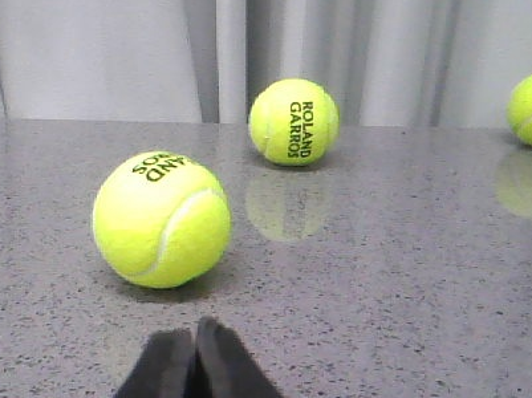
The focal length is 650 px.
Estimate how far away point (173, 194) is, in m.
0.30
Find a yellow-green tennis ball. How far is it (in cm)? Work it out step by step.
Pixel: (159, 220)
Edges: (92, 219), (230, 219)
Apparent size = 230 - 92 = 138 px
Physical size ≈ 6.8 cm
Distance = focal length * physical size / apparent size = 650 * 6.8 / 138 = 32.0 cm
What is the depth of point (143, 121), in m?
0.66
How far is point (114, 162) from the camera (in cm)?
53.7
